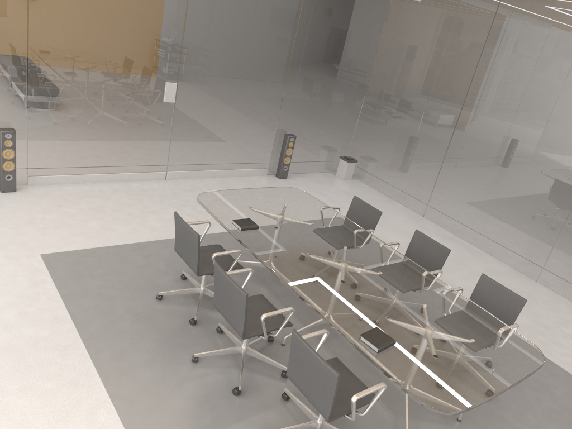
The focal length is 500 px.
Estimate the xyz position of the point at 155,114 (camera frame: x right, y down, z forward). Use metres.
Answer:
(-1.66, -1.26, 6.28)

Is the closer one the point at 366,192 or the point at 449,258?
the point at 449,258

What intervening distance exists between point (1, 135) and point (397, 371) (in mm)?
4628

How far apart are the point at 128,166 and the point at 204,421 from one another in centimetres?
402

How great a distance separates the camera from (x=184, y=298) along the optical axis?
14.4 ft

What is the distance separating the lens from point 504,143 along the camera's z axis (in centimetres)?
652

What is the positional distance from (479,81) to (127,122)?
4663 mm

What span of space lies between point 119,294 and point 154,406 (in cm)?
128

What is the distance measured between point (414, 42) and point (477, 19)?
104cm

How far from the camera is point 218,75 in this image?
6.56 m

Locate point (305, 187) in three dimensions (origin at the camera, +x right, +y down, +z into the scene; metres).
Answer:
(0.30, -0.42, 7.70)

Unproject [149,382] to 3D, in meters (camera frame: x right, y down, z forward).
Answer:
(-0.94, 1.16, 3.42)

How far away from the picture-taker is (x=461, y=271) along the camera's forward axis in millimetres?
6121

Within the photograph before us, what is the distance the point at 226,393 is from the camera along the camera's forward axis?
348 centimetres

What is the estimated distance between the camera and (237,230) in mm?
4193

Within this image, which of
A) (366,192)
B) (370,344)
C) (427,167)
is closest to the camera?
(370,344)

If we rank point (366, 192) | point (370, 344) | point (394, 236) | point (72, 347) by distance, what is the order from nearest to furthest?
point (370, 344) < point (72, 347) < point (394, 236) < point (366, 192)

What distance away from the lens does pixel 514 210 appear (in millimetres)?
6479

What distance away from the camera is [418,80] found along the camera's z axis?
7.49 m

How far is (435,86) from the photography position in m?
7.26

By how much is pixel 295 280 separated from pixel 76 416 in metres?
1.67

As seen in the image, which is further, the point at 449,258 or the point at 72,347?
the point at 449,258

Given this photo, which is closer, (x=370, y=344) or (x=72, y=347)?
(x=370, y=344)
